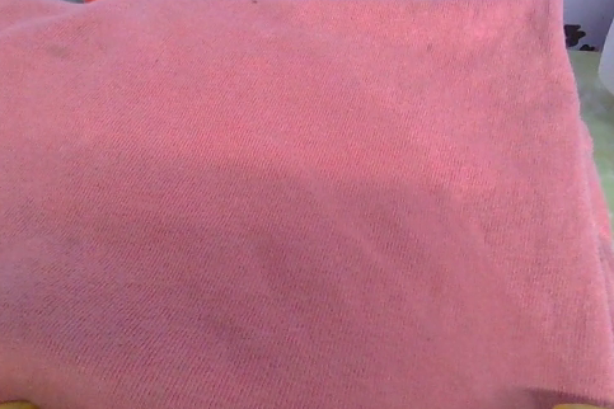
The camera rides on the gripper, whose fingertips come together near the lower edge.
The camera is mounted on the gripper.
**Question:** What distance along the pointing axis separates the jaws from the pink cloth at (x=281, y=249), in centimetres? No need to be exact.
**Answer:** 3

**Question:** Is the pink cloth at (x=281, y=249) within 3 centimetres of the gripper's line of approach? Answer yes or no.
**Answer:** yes

